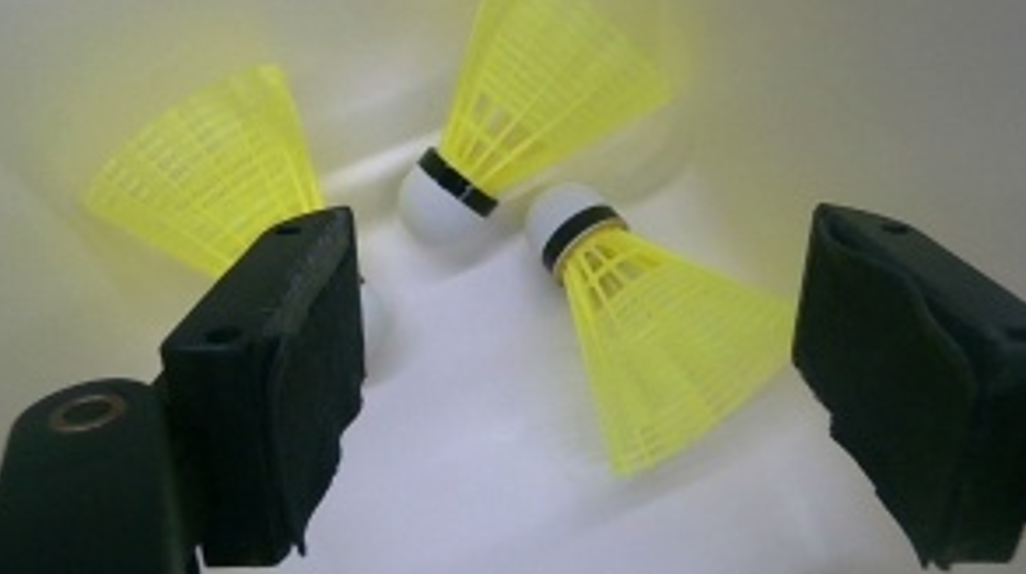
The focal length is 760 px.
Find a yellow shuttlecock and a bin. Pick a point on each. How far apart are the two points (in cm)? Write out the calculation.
Yellow shuttlecock: at (558, 82), depth ≈ 19.8 cm
Bin: at (908, 85), depth ≈ 13.4 cm
Gap in the image plane ≈ 6.2 cm
Depth gap = 19.8 - 13.4 = 6.4 cm
Total distance = sqrt(gap in the image plane^2 + depth gap^2) = sqrt(6.2^2 + 6.4^2) = 8.9 cm
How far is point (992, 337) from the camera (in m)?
0.074
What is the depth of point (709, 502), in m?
0.224
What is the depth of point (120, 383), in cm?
7.6
